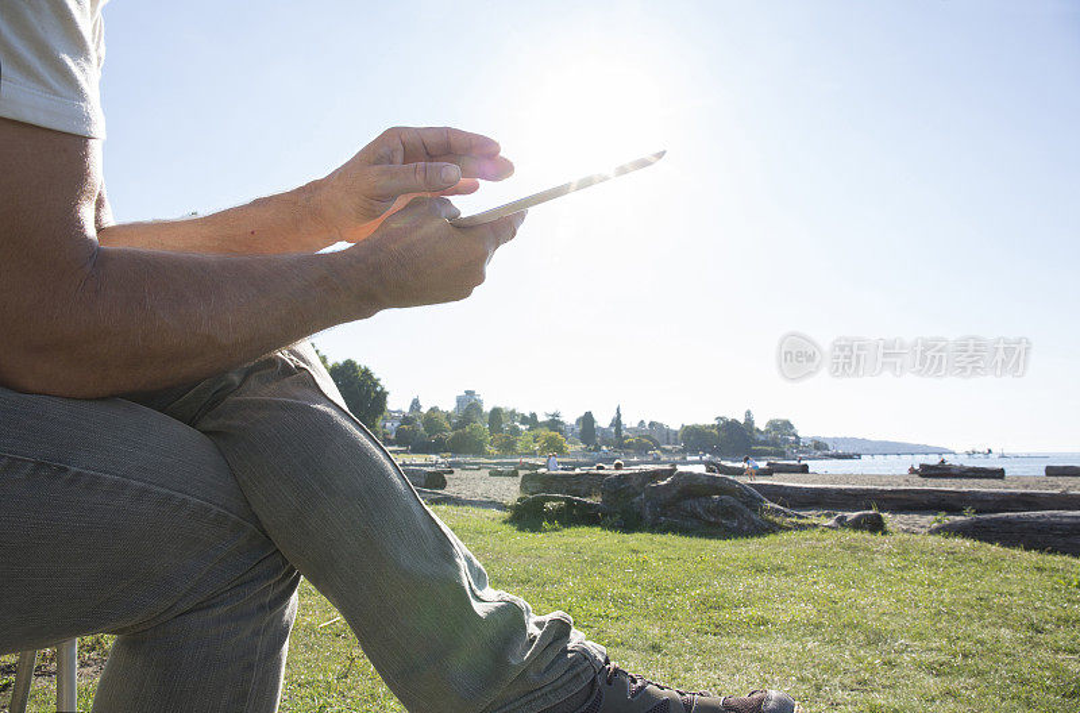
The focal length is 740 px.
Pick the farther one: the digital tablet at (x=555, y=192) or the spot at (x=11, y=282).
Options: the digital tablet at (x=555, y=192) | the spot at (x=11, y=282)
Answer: the digital tablet at (x=555, y=192)
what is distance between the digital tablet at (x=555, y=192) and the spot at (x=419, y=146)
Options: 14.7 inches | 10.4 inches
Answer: 10.4 inches
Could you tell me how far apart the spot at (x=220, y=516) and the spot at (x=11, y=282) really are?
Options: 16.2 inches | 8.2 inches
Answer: 8.2 inches
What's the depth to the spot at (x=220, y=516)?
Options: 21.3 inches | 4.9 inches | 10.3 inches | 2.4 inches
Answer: 21.3 inches
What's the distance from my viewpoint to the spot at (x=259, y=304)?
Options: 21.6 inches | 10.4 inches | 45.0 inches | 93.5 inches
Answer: 21.6 inches
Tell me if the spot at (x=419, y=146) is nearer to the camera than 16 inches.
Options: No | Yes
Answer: No
